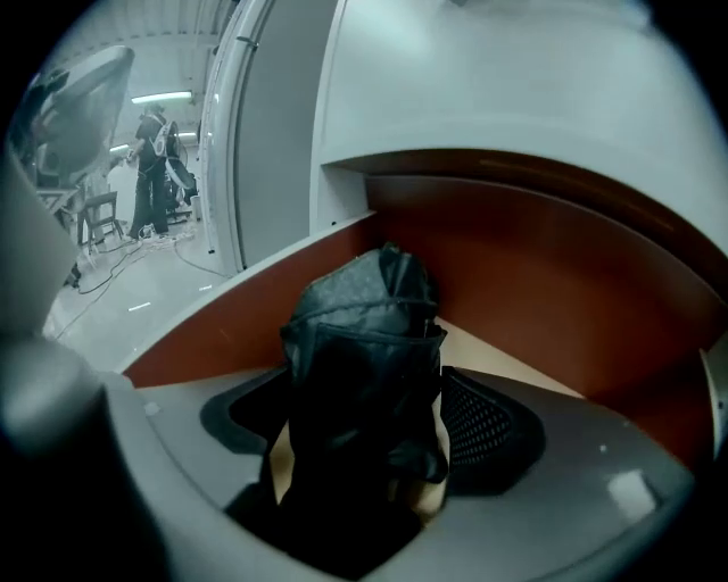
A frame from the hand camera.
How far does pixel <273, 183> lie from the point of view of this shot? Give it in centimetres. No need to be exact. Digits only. 38
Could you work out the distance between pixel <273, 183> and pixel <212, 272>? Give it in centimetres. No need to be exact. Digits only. 44
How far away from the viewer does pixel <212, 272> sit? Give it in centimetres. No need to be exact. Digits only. 54
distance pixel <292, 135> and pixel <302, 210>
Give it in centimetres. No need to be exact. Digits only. 22
